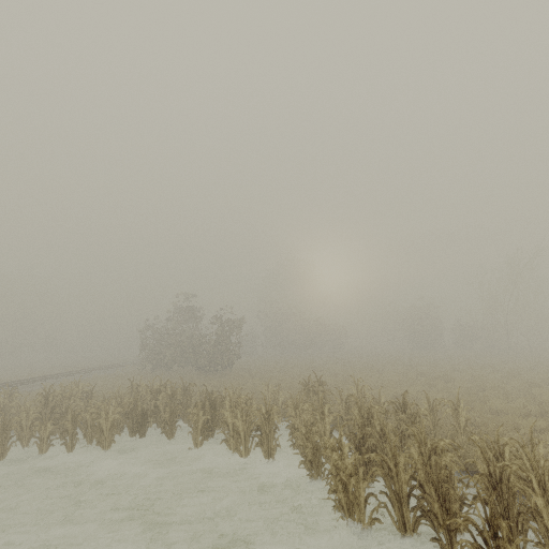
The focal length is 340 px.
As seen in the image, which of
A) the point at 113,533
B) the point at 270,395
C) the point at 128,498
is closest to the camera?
the point at 113,533

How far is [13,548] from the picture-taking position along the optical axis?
733 cm

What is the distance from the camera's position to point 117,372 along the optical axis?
111 feet

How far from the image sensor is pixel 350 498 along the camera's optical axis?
653 cm

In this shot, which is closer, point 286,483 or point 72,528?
point 72,528

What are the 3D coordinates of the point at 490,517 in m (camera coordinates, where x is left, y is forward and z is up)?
(-2.70, 4.56, -3.04)

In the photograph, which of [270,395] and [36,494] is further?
[270,395]

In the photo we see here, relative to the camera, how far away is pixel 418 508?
654 centimetres

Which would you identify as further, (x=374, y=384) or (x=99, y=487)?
(x=374, y=384)

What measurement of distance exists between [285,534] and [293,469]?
3.00 meters

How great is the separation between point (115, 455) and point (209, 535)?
6.10 m

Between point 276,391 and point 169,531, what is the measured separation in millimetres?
6904

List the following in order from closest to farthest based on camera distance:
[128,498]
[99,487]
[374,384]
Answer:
1. [128,498]
2. [99,487]
3. [374,384]

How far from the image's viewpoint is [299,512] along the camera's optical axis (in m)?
8.30

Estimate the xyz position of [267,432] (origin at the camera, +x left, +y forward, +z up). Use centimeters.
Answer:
(22, 1056, -470)

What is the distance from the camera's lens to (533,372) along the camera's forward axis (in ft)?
71.3

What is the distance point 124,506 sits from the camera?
8.80 metres

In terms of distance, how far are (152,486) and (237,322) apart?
20.1m

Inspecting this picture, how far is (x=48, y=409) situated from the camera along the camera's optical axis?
13615 mm

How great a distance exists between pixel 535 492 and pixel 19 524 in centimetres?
1045
